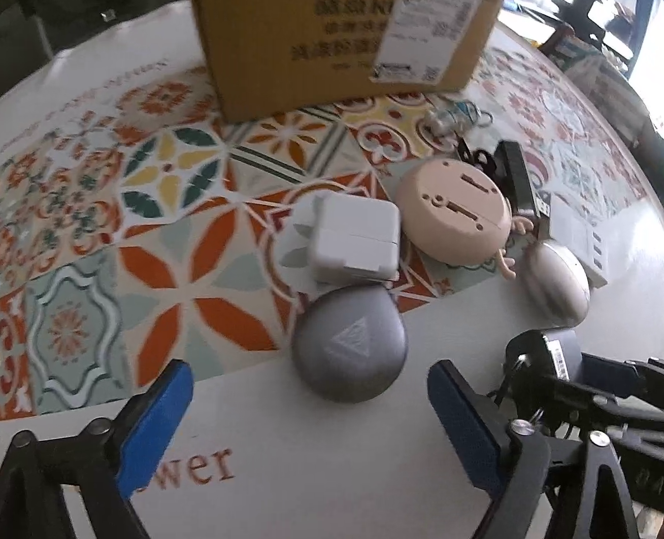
When the patterned tablecloth @ column 171, row 237 and the white worktop @ column 313, row 516 are compared by camera distance, the farther is the patterned tablecloth.
Along the camera's viewing axis, the grey round case @ column 350, row 344 is 128 millimeters out.
The camera's distance to pixel column 543, row 86 comes out to 299 millimeters.
Pixel column 356, row 421 appears at a camera distance of 140 millimeters.
Looking through the camera, pixel column 161, row 486 is about 115 millimeters away.
From the lens, pixel column 83, row 102 is about 222 millimeters away.
